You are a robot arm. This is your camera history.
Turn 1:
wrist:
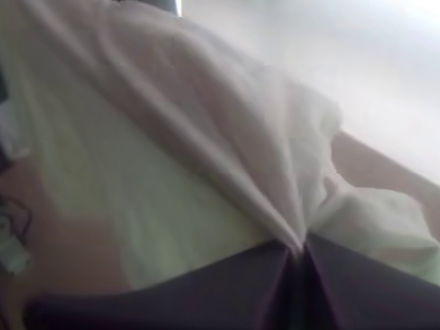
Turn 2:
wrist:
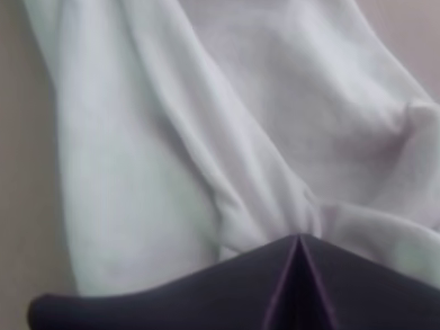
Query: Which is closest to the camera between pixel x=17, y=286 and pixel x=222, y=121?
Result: Pixel x=222, y=121
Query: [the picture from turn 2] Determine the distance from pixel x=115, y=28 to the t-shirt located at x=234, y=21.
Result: 4.5 centimeters
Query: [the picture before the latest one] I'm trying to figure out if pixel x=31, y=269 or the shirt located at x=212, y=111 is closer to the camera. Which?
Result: The shirt located at x=212, y=111
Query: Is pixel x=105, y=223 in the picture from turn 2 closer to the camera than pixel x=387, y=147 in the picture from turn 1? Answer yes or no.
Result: Yes
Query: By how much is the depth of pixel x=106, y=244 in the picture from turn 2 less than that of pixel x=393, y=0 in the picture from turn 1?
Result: 53.0 centimeters
